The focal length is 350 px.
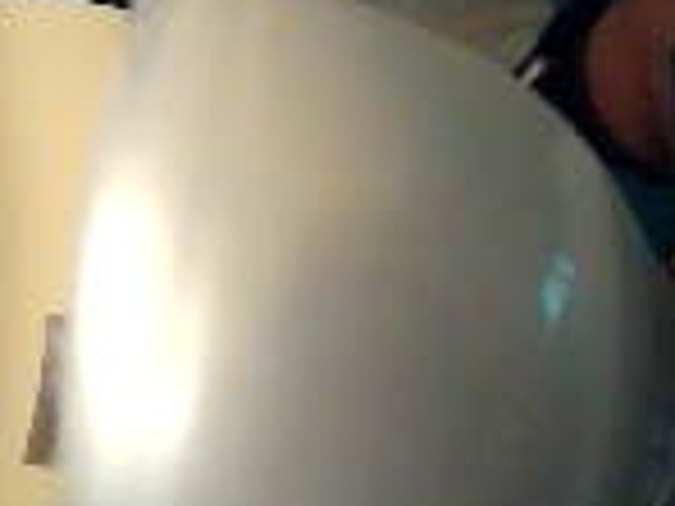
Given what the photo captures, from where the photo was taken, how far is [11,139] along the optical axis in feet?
7.35

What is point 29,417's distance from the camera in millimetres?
2128

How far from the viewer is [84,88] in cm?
251.1

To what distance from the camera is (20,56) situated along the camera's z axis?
2153 millimetres

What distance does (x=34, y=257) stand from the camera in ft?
8.11

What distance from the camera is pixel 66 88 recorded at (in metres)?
2.43

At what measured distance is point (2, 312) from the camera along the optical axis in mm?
2323

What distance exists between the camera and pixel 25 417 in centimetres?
210.4

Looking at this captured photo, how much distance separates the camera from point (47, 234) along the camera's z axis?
2523 mm
